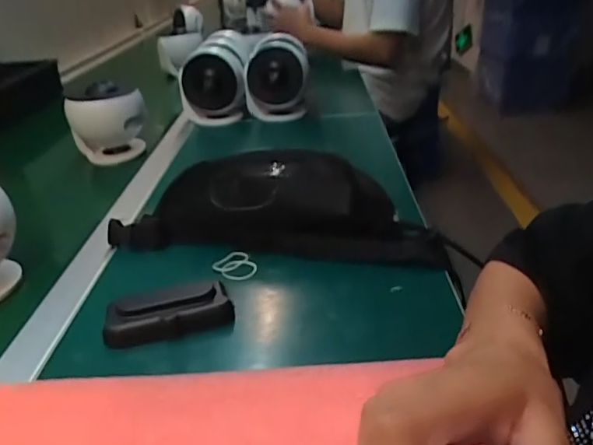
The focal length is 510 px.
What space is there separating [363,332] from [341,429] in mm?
117

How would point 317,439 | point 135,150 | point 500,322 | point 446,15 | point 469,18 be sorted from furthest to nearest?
point 469,18 → point 446,15 → point 135,150 → point 317,439 → point 500,322

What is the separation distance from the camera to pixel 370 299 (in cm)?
46.7

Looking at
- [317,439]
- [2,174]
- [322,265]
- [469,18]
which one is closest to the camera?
[317,439]

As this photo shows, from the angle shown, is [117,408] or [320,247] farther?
[320,247]

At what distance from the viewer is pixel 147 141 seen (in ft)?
2.945

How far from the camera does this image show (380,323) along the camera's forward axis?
44.2 cm

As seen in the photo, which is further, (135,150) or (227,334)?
(135,150)

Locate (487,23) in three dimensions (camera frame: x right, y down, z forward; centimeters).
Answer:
(74.3, -77.3, 198.9)

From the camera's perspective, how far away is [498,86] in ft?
7.035

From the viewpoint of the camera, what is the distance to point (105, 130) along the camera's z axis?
2.759 feet

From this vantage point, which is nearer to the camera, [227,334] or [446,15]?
[227,334]

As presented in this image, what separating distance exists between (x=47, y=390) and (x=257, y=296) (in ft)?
0.610

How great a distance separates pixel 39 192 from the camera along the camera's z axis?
126.4 cm

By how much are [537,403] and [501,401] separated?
1.8 centimetres

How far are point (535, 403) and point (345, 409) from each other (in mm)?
178

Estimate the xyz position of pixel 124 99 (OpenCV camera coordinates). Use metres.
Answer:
(-0.266, -0.191, 0.792)

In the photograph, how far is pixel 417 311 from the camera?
1.460ft

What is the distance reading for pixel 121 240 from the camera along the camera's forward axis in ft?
1.900

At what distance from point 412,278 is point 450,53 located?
2066mm

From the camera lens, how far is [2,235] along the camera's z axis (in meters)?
0.503

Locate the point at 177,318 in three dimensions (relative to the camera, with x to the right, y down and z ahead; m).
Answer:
(-0.101, 0.082, 0.435)

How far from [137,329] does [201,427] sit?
123mm
